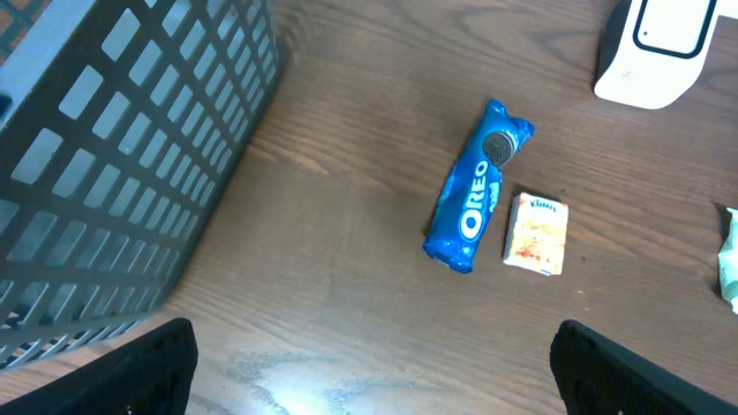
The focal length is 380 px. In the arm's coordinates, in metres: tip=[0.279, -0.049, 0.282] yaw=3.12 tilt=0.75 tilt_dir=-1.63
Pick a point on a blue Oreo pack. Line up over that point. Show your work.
Blue Oreo pack: pixel (469, 195)
Where the gripper would land: (360, 325)
Error right in the image ≈ 0.110 m
Error up in the image ≈ 0.129 m
Image right, in the arm's axes = (cos(yaw), sin(yaw)) = (cos(3.12), sin(3.12)) = (-1.000, 0.022)
Image up, in the arm's axes = (-sin(yaw), cos(yaw)) = (-0.022, -1.000)
Move = error right × image right + error up × image up = 0.110 × (-1.000, 0.022) + 0.129 × (-0.022, -1.000) = (-0.113, -0.127) m
Goal = tip + move = (0.279, -0.049) + (-0.113, -0.127) = (0.166, -0.176) m
Distance to move = √((-0.113)² + (-0.127)²) = 0.170 m
Lined up before the move (within 0.02 m)? 0.170 ≥ 0.02, so no
